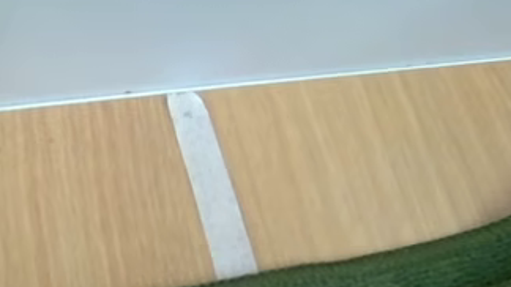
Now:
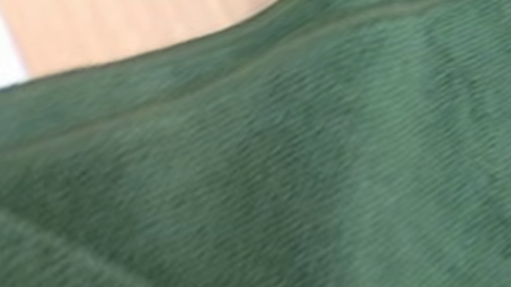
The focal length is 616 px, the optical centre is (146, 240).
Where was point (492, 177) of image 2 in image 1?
out of view
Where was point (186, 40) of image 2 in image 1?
[413, 241]
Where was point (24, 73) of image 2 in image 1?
[254, 260]
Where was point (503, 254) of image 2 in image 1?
out of view
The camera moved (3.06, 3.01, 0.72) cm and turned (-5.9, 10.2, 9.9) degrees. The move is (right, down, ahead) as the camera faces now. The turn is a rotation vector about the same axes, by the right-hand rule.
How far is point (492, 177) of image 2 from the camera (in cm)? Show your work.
Match in image 1: out of view, so can't triangulate
Depth by eye ≈ 19.6 cm
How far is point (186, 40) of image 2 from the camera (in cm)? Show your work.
Match in image 1: (413, 241)
Lens distortion: small
Without the rotation = (413, 241) rotated by (5.9, -10.2, -9.9) degrees = (284, 145)
Shift in y = 145 − 40 = 105 px
Pixels from centre = 145 − 240 = -95 px
Depth = (focal length × move down − pixels from centre × move ahead) ÷ shift = (616 × 3.01 − (-95) × 0.72) ÷ 105 = (1854.16 − (-68.4)) ÷ 105 = 1922.56 ÷ 105 = 18.3 cm
